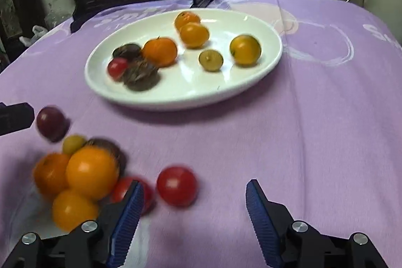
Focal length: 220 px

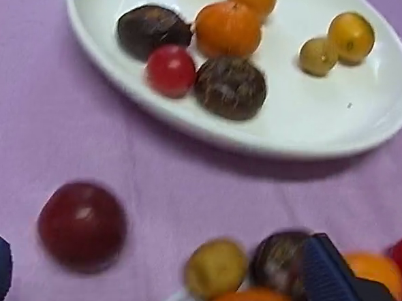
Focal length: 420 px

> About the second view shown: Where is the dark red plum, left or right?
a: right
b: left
b
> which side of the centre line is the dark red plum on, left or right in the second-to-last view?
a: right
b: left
b
